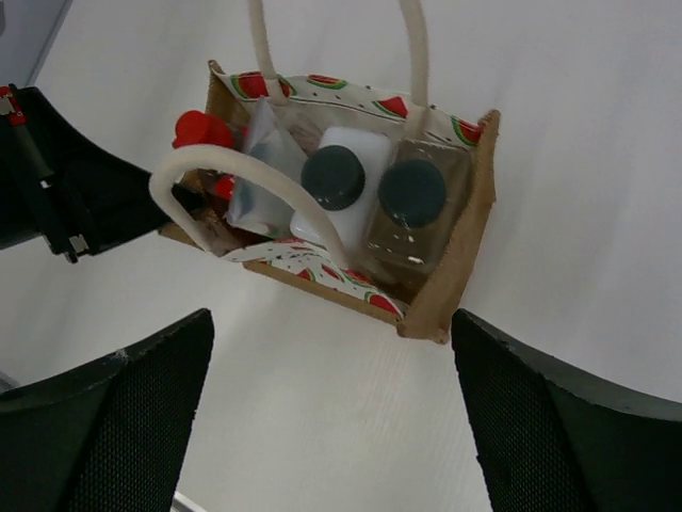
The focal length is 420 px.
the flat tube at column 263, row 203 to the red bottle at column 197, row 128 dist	55 mm
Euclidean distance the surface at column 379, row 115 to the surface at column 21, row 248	527 mm
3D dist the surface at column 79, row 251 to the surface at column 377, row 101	203 mm
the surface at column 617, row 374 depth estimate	325 mm
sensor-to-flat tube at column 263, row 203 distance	242 mm
